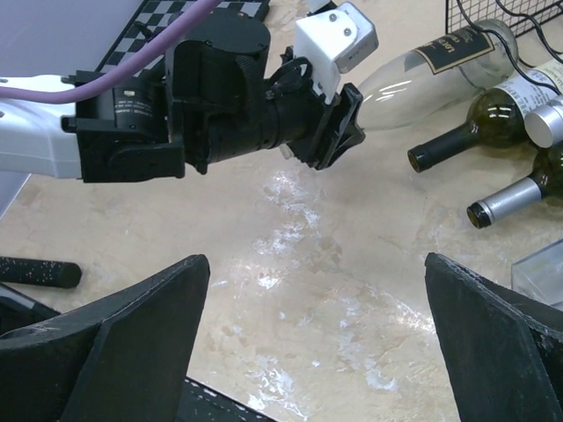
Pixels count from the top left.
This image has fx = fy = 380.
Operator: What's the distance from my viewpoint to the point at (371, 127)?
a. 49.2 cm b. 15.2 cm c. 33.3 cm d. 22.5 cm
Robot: a
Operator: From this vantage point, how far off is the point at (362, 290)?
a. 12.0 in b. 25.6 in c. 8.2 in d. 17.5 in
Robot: d
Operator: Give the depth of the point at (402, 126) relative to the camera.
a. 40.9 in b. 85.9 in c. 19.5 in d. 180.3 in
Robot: c
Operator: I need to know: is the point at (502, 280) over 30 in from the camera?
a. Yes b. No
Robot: b
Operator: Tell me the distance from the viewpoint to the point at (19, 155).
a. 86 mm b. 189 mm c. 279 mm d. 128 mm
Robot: c
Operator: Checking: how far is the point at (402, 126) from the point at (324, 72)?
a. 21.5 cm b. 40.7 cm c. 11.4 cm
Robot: a
